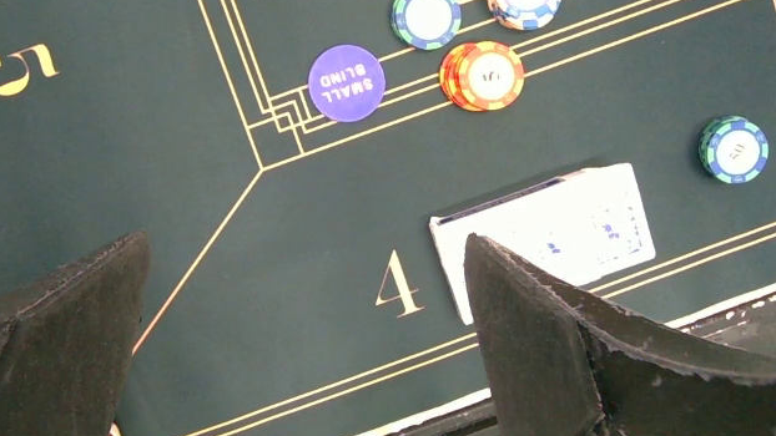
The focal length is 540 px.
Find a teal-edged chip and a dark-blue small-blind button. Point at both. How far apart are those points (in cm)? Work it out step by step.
Teal-edged chip: at (424, 16), depth ≈ 32.3 cm
Dark-blue small-blind button: at (346, 81), depth ≈ 33.2 cm
Gap in the image plane ≈ 6.1 cm
Depth gap = 33.2 - 32.3 = 0.9 cm
Straight-line distance = sqrt(gap in the image plane^2 + depth gap^2) = sqrt(6.1^2 + 0.9^2) = 6.2 cm
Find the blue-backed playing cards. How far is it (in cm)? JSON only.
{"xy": [547, 233], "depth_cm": 33.0}
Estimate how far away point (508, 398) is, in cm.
11.2
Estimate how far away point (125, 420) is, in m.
0.35
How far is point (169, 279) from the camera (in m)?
0.34
